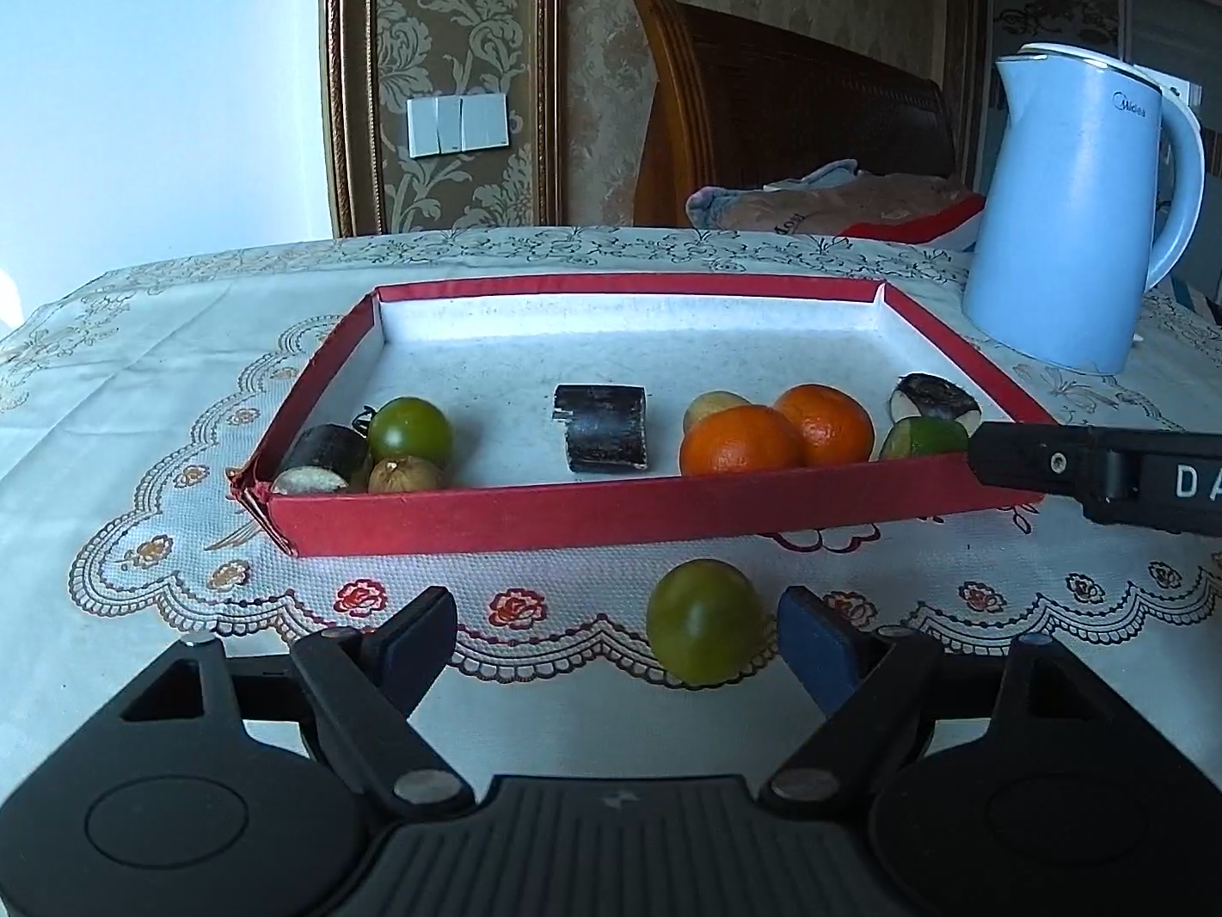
> I need the width of the green fruit at [703, 624]. (Unit: centimetres) A rough figure will do.
3
> What depth would a depth sensor at the camera report for the wooden headboard in centimetres? A rough figure will do.
123
> What's the camera's distance to the green fruit at [703, 624] in centimetres? A rough figure will do.
16
> What is the true 3D distance from the wooden headboard at [756, 105] to the green fruit at [703, 624] in centimetres? A rough figure will do.
136
